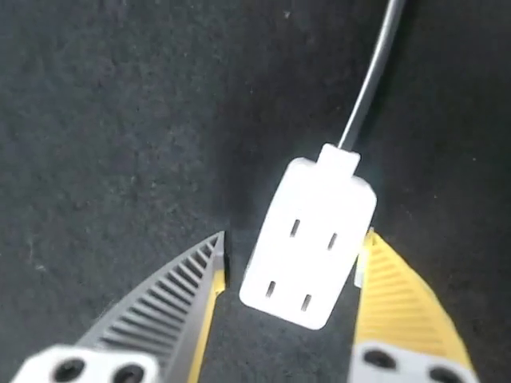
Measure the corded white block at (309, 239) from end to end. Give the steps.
Actual size: about 5.7 cm
Endpoints: (281, 318), (343, 150)
Apparent size = sqrt((343 - 281)^2 + (318 - 150)^2) = 179 px
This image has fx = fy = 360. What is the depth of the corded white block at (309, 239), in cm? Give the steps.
Distance from the camera = focal length * actual size / apparent size = 360 * 5.7 / 179 = 11.5 cm
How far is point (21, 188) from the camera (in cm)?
13.8
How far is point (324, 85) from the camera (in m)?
0.114
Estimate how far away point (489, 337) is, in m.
0.133
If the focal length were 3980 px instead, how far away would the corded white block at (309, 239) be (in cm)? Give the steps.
Distance from the camera = focal length * actual size / apparent size = 3980 * 5.7 / 179 = 126.7 cm
